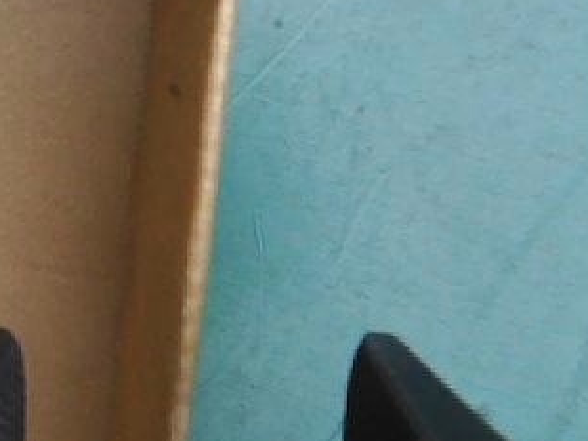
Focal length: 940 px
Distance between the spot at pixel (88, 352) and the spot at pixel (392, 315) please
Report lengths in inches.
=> 3
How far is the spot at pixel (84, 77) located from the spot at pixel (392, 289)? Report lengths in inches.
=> 4
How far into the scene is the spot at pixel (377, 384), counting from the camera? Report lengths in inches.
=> 4
